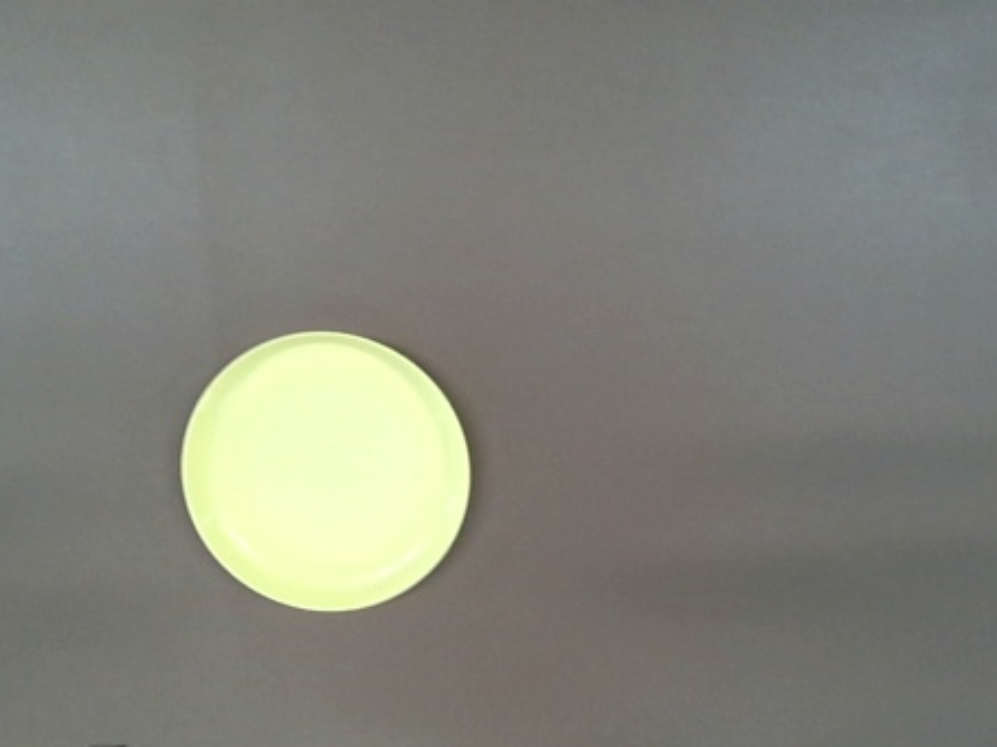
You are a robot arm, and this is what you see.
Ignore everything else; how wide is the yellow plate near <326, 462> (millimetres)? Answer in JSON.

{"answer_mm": 186}

